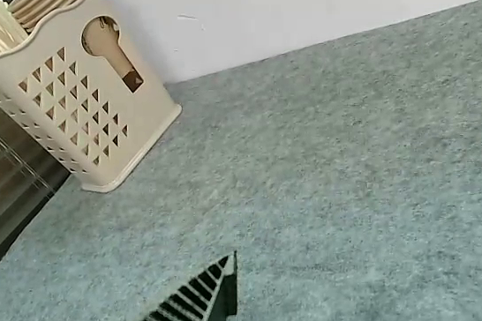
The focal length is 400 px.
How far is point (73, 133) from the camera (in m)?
0.38
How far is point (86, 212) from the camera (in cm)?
40.2
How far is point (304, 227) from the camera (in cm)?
25.8
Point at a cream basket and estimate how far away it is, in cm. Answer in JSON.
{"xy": [79, 96], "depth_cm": 37.6}
